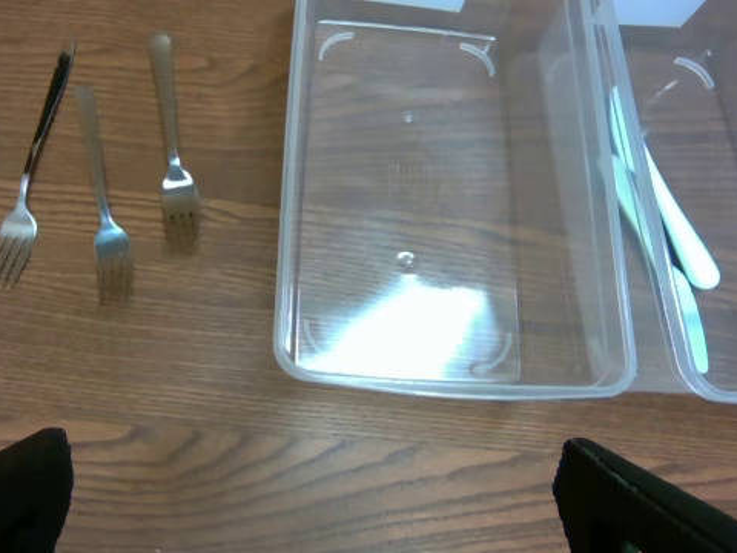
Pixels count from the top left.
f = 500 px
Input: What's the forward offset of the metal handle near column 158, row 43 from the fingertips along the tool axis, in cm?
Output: 36.7 cm from the fingertips.
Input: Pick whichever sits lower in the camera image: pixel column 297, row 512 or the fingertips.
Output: In the camera image, pixel column 297, row 512 appears lower than the fingertips.
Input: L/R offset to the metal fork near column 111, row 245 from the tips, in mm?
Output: Maybe 142 mm left.
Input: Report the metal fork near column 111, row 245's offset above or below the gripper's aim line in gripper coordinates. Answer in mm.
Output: Shift 59 mm down.
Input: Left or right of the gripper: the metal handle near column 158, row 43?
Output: I'm going with left.
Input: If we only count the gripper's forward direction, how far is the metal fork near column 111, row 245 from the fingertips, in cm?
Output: Roughly 24.8 cm ahead of the tips.
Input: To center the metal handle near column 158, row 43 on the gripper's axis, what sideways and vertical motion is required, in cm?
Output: You'd move 12.6 cm left and 6.6 cm up.
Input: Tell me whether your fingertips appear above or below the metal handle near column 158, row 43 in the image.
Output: In the image, the fingertips are below the metal handle near column 158, row 43.
